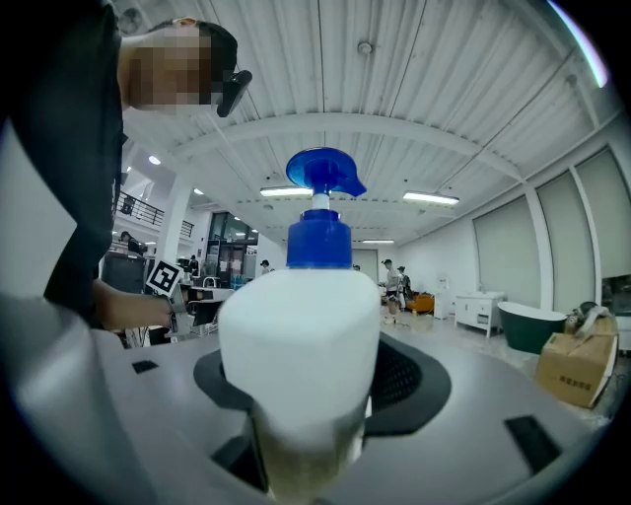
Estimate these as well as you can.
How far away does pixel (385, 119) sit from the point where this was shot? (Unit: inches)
47 in
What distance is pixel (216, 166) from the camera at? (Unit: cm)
194 cm
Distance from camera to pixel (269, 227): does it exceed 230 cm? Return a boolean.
True
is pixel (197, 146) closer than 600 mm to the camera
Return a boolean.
False
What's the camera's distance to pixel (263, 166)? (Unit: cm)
207 cm
